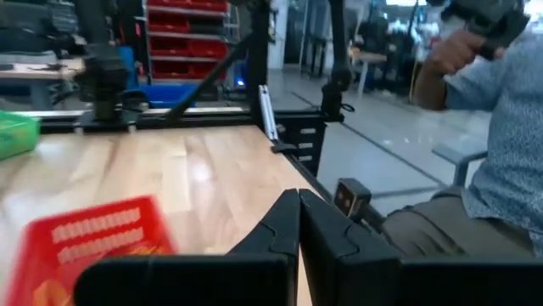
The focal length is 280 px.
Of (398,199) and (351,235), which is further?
(398,199)

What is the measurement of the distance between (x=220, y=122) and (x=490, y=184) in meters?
0.650

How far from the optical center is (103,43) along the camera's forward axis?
1.904 ft

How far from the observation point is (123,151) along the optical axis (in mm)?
543

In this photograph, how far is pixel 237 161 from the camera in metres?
0.542

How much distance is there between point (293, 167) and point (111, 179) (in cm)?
31.9

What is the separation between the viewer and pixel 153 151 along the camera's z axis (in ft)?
1.818

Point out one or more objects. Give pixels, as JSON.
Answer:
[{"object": "seated person", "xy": [514, 161]}]

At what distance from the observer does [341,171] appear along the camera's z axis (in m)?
2.423

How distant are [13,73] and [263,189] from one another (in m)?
1.794

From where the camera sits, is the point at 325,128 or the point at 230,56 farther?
the point at 325,128

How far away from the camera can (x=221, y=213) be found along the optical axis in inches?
15.21

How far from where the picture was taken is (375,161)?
2.680 meters

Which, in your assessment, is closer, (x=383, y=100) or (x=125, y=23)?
(x=125, y=23)

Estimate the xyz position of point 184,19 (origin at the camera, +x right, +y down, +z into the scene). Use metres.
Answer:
(-1.118, -1.695, 3.421)

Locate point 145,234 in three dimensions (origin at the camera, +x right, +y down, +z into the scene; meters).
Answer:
(-0.147, 0.090, 0.313)

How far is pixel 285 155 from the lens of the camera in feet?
1.925

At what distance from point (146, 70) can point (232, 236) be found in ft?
13.044
